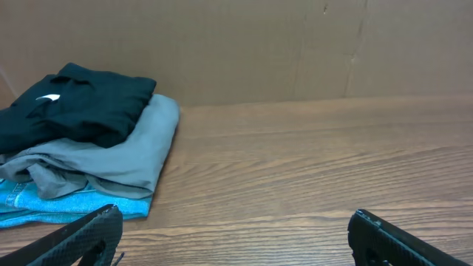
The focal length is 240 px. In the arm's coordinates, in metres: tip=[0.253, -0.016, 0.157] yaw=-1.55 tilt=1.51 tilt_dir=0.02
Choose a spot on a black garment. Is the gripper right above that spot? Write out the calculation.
Black garment: pixel (92, 115)
Where the gripper would land: below the picture
Error right in the picture ≈ -0.197 m
Error up in the picture ≈ 0.227 m
Picture right, in the arm's axes = (cos(yaw), sin(yaw)) = (cos(-1.55), sin(-1.55)) = (0.021, -1.000)
Picture up, in the arm's axes = (-sin(yaw), cos(yaw)) = (1.000, 0.021)
Move = error right × picture right + error up × picture up = -0.197 × (0.021, -1.000) + 0.227 × (1.000, 0.021) = (0.223, 0.202) m
Goal = tip + move = (0.253, -0.016) + (0.223, 0.202) = (0.476, 0.186) m
Length of the move = √(0.223² + 0.202²) = 0.301 m
Lined up (within 0.02 m)? 0.301 ≥ 0.02, so no
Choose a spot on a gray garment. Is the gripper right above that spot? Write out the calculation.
Gray garment: pixel (64, 162)
Where the gripper would land: below the picture
Error right in the picture ≈ -0.213 m
Error up in the picture ≈ 0.169 m
Picture right, in the arm's axes = (cos(yaw), sin(yaw)) = (cos(-1.55), sin(-1.55)) = (0.021, -1.000)
Picture up, in the arm's axes = (-sin(yaw), cos(yaw)) = (1.000, 0.021)
Move = error right × picture right + error up × picture up = -0.213 × (0.021, -1.000) + 0.169 × (1.000, 0.021) = (0.165, 0.217) m
Goal = tip + move = (0.253, -0.016) + (0.165, 0.217) = (0.418, 0.201) m
Length of the move = √(0.165² + 0.217²) = 0.273 m
Lined up (within 0.02 m)? 0.273 ≥ 0.02, so no
